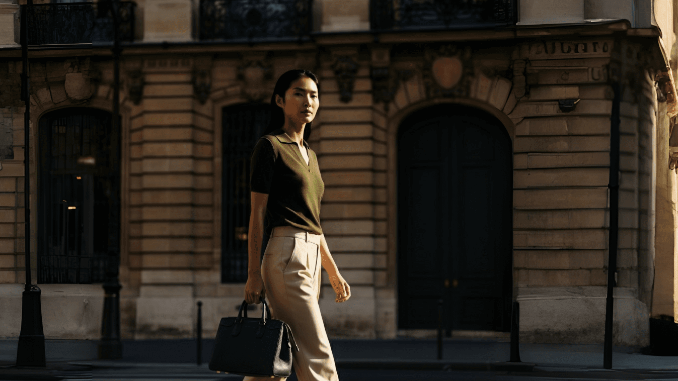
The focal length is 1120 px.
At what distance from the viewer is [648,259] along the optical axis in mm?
22990

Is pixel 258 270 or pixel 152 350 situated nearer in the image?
pixel 258 270

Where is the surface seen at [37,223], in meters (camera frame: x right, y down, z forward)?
(-6.44, 0.70, 23.75)

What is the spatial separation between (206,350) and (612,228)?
7.28 meters

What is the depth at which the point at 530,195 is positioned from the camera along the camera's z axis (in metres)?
21.4

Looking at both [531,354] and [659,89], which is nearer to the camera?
[531,354]

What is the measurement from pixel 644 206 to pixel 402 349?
21.5ft

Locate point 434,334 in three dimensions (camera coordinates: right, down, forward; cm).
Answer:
(190, 287, 2244)

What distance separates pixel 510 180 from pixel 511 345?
21.4 ft

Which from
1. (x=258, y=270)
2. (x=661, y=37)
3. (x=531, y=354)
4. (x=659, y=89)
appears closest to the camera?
(x=258, y=270)

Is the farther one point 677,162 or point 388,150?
point 677,162

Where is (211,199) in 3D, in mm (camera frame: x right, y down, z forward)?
(-2624, 192, 23069)

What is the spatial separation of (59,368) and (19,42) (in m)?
10.1

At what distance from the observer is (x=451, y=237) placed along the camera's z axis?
887 inches

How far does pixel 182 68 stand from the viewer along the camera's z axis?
22.8 m

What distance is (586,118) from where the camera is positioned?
2119 centimetres

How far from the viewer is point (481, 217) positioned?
2241 cm

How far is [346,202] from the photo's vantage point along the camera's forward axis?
22132mm

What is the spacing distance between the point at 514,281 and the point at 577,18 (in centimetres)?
508

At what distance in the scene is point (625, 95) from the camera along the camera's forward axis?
70.7 ft

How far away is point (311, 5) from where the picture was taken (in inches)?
892

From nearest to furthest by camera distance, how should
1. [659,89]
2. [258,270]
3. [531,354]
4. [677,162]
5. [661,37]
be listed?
1. [258,270]
2. [531,354]
3. [661,37]
4. [659,89]
5. [677,162]

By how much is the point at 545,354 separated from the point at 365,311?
14.7 ft
